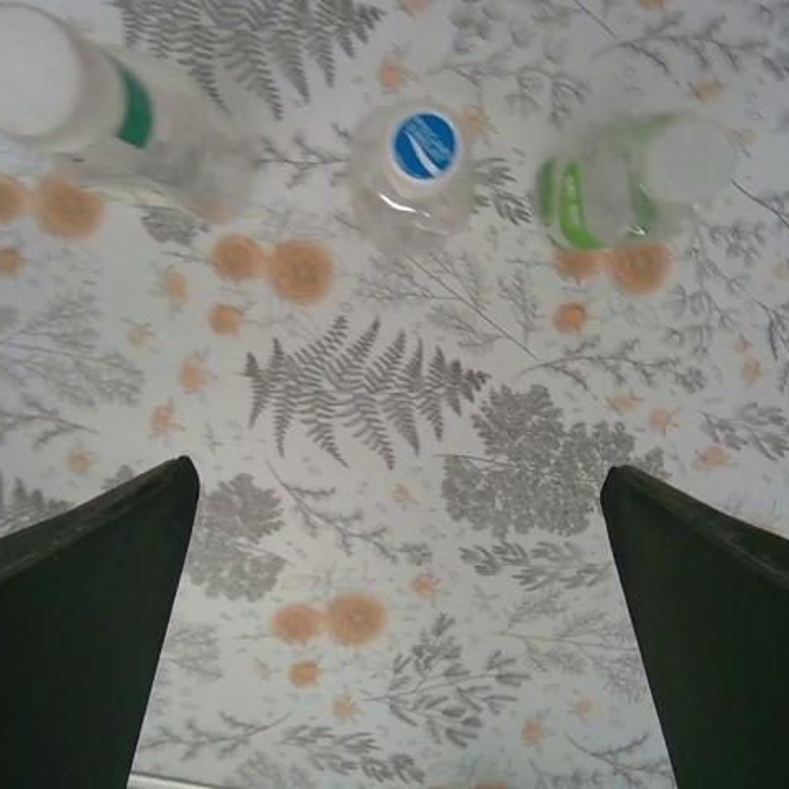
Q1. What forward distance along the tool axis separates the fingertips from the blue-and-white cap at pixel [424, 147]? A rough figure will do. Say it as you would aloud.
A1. fifteen centimetres

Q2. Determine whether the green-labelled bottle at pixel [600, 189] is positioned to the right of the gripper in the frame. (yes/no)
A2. yes

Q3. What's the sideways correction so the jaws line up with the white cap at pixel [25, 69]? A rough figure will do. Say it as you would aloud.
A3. twelve centimetres left

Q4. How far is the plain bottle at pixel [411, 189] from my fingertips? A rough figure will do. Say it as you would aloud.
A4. fourteen centimetres

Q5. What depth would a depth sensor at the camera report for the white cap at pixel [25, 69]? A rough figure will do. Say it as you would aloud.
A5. twenty centimetres

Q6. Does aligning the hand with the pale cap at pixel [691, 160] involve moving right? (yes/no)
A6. yes

